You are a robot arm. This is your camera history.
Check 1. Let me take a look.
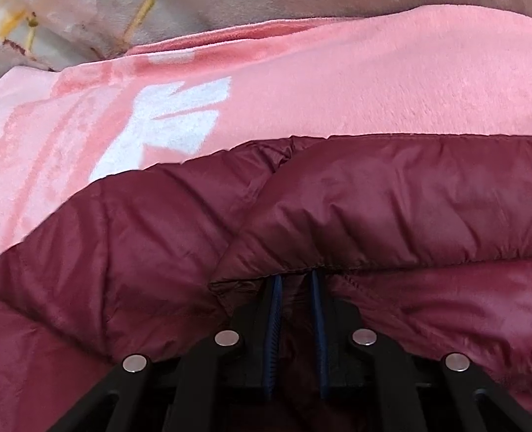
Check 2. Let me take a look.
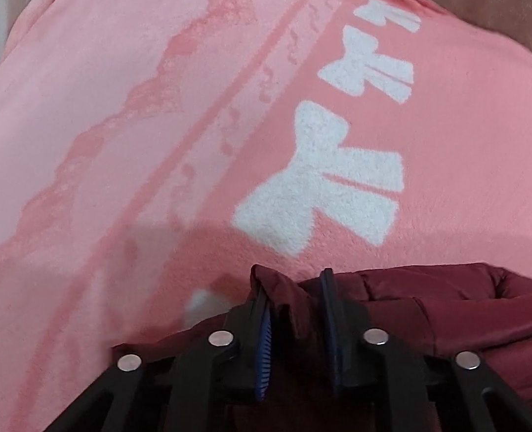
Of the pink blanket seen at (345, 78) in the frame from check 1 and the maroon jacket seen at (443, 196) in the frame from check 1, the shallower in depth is the maroon jacket.
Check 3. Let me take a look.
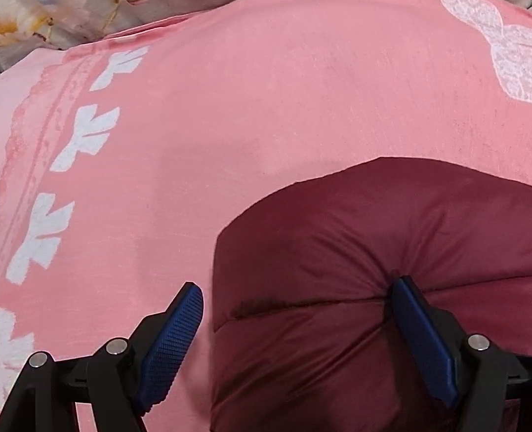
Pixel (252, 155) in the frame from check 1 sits 5.0 inches from the camera.
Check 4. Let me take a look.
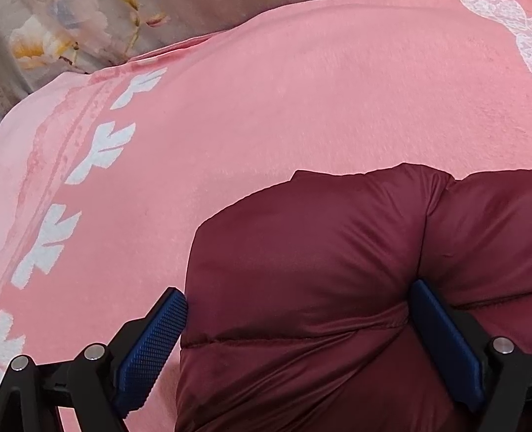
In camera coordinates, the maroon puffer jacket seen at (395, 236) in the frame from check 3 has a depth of 4.4 inches.
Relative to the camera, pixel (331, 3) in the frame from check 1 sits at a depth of 7.6 inches.
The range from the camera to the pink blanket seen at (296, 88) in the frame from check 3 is 11.6 inches.
